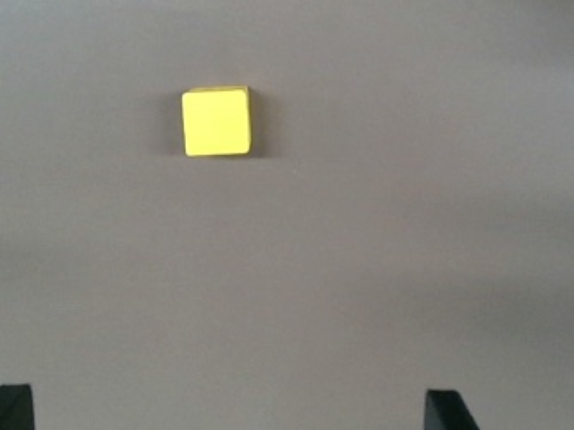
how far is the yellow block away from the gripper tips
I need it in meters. 0.367 m
